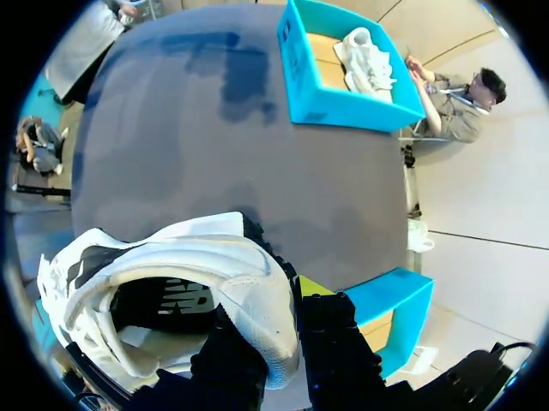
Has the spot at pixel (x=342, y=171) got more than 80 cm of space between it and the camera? no
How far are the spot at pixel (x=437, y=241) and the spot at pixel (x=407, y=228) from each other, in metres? 1.271
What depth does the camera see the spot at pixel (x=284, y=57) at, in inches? 13.0
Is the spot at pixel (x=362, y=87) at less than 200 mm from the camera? no
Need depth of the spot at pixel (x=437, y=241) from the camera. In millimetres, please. 1206
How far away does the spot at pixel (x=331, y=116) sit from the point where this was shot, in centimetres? 32.8
